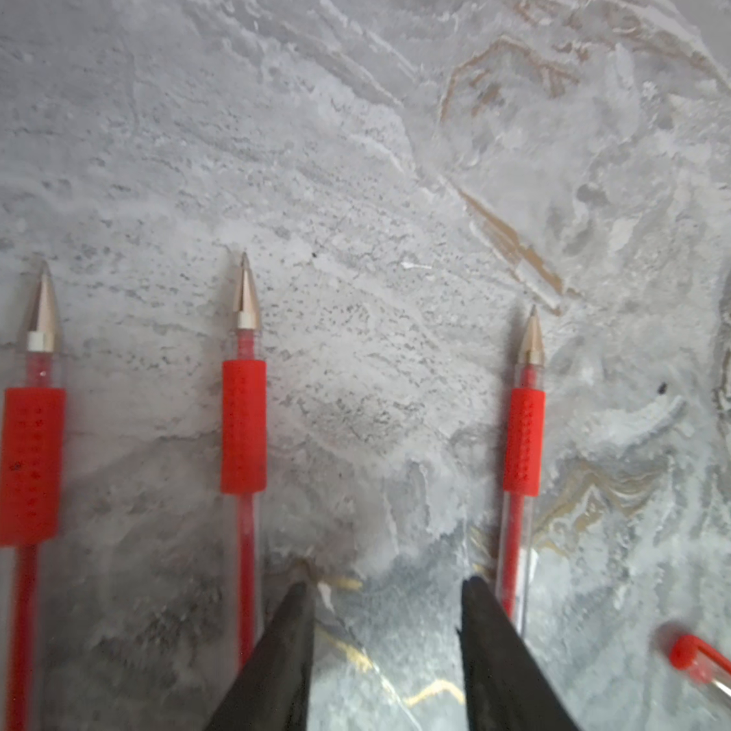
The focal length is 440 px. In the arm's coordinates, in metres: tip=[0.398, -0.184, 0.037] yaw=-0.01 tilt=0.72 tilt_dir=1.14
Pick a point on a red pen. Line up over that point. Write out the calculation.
Red pen: at (29, 478)
Where the gripper would land: (361, 570)
Offset right in the picture ≈ -0.071 m
Offset up in the picture ≈ 0.025 m
Picture right, in the arm's axes = (cos(yaw), sin(yaw)) = (cos(-0.01), sin(-0.01)) = (1.000, -0.010)
Picture up, in the arm's axes = (-sin(yaw), cos(yaw)) = (0.010, 1.000)
Move = offset right × picture right + offset up × picture up = -0.071 × (1.000, -0.010) + 0.025 × (0.010, 1.000) = (-0.071, 0.026) m
Target = tip + move = (0.398, -0.184) + (-0.071, 0.026) = (0.327, -0.158) m
Length of the move = √((-0.071)² + 0.026²) = 0.076 m
Lined up already (within 0.02 m)? 0.076 ≥ 0.02, so no
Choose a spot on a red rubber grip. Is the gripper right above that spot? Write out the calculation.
Red rubber grip: at (33, 421)
Where the gripper would land: (361, 570)
Offset right in the picture ≈ -0.072 m
Offset up in the picture ≈ 0.035 m
Picture right, in the arm's axes = (cos(yaw), sin(yaw)) = (cos(-0.01), sin(-0.01)) = (1.000, -0.010)
Picture up, in the arm's axes = (-sin(yaw), cos(yaw)) = (0.010, 1.000)
Move = offset right × picture right + offset up × picture up = -0.072 × (1.000, -0.010) + 0.035 × (0.010, 1.000) = (-0.072, 0.036) m
Target = tip + move = (0.398, -0.184) + (-0.072, 0.036) = (0.326, -0.148) m
Length of the move = √((-0.072)² + 0.036²) = 0.080 m
Lined up (within 0.02 m)? 0.080 ≥ 0.02, so no
